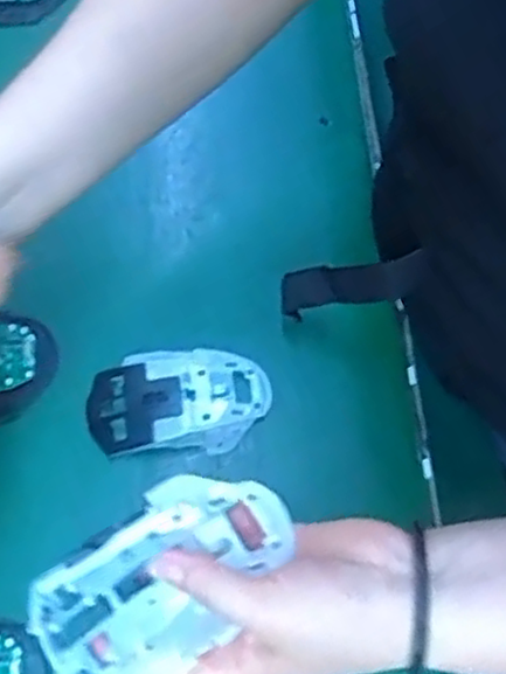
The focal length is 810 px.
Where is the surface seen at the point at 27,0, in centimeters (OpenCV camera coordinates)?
(-18.4, -27.6, 64.1)

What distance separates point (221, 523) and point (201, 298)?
0.25 metres

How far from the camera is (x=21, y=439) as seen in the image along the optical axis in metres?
0.55

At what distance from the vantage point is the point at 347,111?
0.63 meters

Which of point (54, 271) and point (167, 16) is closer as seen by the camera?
point (167, 16)

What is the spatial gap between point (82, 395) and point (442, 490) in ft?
0.81

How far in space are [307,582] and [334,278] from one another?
0.18 metres

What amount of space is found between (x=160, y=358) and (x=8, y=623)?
7.08 inches

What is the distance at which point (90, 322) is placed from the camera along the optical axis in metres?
0.57

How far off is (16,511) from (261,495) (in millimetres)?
227

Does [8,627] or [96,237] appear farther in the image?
[96,237]

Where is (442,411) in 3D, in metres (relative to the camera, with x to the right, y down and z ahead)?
(0.125, 0.048, 0.541)

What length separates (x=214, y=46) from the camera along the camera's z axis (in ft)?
1.25

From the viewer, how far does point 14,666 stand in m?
0.49

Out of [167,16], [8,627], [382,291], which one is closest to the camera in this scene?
[167,16]

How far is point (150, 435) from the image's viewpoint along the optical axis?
1.689 feet

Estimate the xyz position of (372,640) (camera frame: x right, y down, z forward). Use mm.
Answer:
(47, 118, 333)

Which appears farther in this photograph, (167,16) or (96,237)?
(96,237)

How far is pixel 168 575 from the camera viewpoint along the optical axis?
1.200 feet

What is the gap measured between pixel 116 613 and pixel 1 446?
0.20 m

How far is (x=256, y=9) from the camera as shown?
14.88 inches

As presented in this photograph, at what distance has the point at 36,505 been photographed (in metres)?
0.54

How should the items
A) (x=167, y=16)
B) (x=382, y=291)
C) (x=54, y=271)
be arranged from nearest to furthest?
(x=167, y=16), (x=382, y=291), (x=54, y=271)
